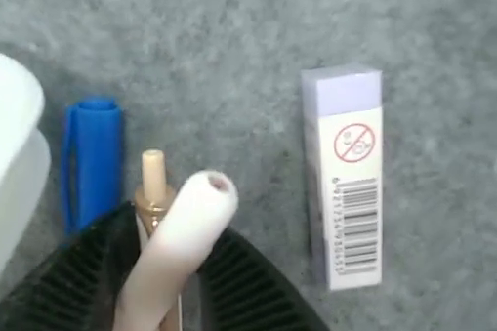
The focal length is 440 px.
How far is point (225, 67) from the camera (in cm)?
11.0
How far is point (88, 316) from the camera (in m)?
0.090
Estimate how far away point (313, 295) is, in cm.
13.4
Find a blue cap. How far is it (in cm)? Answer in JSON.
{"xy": [93, 161], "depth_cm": 11.7}
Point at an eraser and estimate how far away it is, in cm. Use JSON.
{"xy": [345, 177], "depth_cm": 11.1}
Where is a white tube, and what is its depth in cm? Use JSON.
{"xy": [181, 244], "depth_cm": 10.0}
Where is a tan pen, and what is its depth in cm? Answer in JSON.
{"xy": [152, 181], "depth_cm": 11.7}
